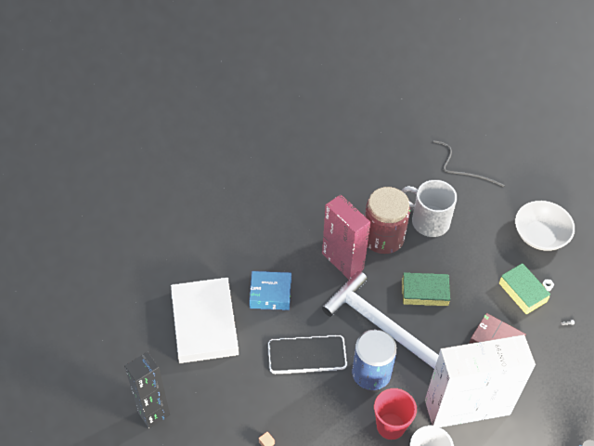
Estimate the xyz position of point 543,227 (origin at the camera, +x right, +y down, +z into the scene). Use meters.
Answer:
(0.522, 0.009, 1.986)

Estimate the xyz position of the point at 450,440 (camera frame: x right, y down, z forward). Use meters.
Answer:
(0.266, 0.376, 1.620)

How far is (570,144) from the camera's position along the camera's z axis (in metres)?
2.124

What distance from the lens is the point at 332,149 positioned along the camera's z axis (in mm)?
2105

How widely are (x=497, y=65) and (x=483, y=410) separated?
0.925 m

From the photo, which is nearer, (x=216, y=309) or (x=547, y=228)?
(x=216, y=309)

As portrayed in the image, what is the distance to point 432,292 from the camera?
1863mm

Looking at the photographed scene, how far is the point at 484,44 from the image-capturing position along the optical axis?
7.559ft

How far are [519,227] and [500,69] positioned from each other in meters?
0.478

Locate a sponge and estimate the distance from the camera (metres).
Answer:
[524, 288], 1.868 metres

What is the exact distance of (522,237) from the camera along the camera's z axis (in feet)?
6.343

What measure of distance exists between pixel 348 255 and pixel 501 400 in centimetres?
40.3

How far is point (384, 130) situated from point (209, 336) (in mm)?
661

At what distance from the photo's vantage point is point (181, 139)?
6.932 feet

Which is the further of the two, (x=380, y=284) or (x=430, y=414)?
(x=380, y=284)

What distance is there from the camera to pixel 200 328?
71.06 inches

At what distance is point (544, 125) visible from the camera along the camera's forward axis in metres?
2.155

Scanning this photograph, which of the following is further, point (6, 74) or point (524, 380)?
point (6, 74)
